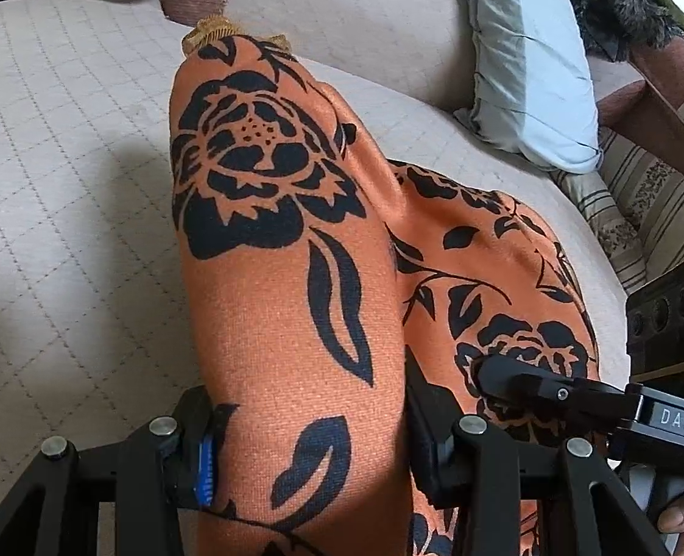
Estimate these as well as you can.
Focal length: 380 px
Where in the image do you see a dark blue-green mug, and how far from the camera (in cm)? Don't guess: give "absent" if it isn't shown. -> absent
80 centimeters: is the point at (519, 145) farther than that from the camera? -> no
From the camera's point of view, which is nearer: the point at (255, 416) or the point at (80, 342)? Reply in plain English. -> Looking at the point at (255, 416) and the point at (80, 342), the camera sits closer to the point at (255, 416).
